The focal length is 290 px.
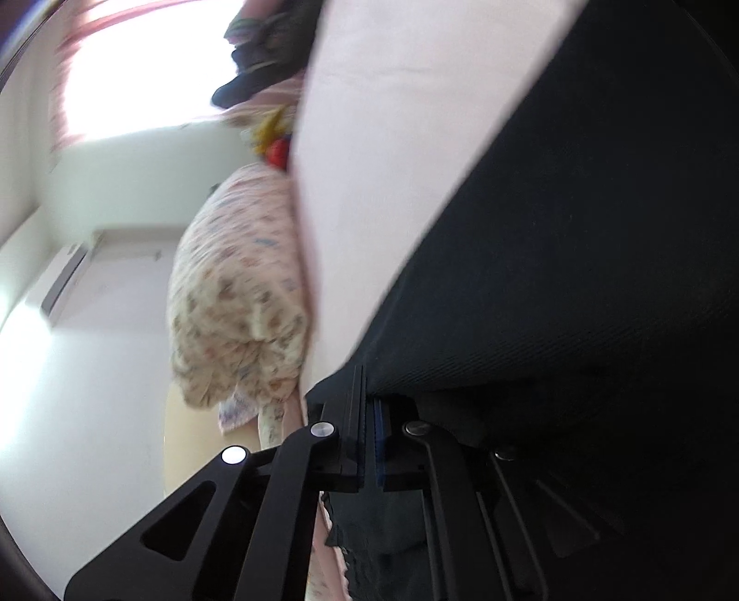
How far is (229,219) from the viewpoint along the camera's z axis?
56.5cm

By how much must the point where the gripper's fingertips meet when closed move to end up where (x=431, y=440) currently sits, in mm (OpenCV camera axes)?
(16, 3, -56)

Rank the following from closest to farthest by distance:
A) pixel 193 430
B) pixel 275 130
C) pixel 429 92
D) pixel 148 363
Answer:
pixel 429 92
pixel 193 430
pixel 148 363
pixel 275 130

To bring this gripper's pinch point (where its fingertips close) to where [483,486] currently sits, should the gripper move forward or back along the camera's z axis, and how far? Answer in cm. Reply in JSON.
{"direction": "back", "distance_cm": 6.7}

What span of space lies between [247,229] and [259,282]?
0.162 meters

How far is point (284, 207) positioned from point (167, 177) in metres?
1.907

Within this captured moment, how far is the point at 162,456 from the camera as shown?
869 millimetres

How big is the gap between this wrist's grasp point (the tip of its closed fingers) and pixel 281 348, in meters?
0.448

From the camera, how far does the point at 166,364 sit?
1.232 meters

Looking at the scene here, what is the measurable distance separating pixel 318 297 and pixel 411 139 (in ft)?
1.047

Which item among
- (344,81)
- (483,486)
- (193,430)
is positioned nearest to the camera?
(483,486)

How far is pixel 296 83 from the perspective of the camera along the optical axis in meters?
1.524

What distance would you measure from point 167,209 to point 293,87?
1433mm

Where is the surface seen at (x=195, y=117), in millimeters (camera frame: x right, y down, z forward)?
(-1287, -1354, 1484)

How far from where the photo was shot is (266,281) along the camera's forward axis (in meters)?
0.454

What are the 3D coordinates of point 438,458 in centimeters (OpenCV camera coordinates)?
(1.8, 4.1, 6.5)

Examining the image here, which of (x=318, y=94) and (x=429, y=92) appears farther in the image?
(x=318, y=94)

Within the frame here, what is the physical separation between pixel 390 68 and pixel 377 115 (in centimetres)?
5.0

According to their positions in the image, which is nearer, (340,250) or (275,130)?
(340,250)

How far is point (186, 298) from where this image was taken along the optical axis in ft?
1.585

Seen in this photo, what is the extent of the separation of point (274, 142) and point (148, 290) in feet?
4.408

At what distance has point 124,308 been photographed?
1.409 meters

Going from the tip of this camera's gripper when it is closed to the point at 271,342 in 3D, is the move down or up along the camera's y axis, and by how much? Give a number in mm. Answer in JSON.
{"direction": "down", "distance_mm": 48}

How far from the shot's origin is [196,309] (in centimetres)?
47.3

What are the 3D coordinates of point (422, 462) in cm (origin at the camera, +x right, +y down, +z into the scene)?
(1.5, 4.5, 7.0)

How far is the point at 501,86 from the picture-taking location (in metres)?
0.095

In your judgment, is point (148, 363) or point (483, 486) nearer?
point (483, 486)
